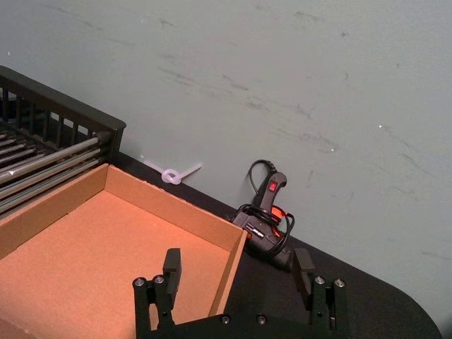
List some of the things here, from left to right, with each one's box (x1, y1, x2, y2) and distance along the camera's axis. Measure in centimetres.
- cardboard box: [0, 165, 246, 339]; 26.5 cm
- black dish rack: [0, 66, 126, 219]; 38.5 cm
- white zip tie: [143, 160, 202, 185]; 44.1 cm
- black glue gun: [232, 160, 295, 271]; 35.4 cm

